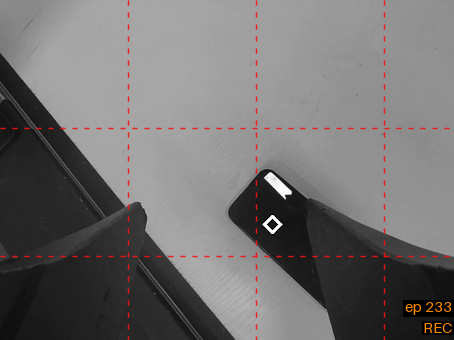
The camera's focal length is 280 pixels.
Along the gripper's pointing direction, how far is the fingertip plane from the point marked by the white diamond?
Approx. 5.8cm.
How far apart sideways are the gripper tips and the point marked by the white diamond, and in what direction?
4.7cm right, approximately.
